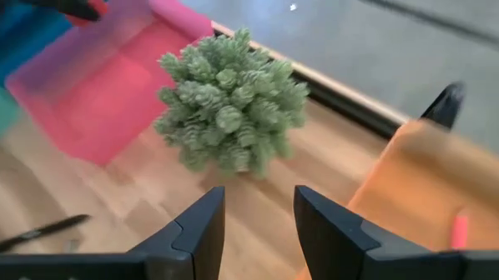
TCP lateral offset to the pink stick near (461, 231):
21.4 centimeters right.
the pink stick near (461, 231) approach depth from the jaw tips:
12.8 centimeters.
